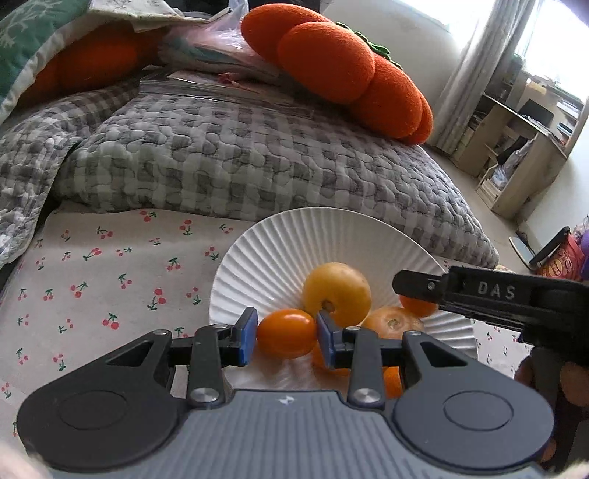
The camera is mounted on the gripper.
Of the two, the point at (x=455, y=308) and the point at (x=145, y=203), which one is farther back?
the point at (x=145, y=203)
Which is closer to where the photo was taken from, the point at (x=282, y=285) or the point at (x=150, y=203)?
the point at (x=282, y=285)
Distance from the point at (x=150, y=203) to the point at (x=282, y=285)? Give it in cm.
15.3 centimeters
